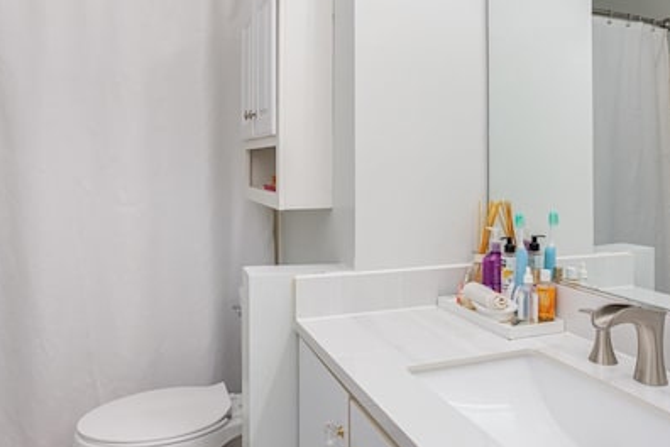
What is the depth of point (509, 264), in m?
1.267
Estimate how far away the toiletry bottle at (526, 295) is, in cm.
117.5
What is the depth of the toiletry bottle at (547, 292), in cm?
119.1
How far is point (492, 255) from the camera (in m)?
1.291
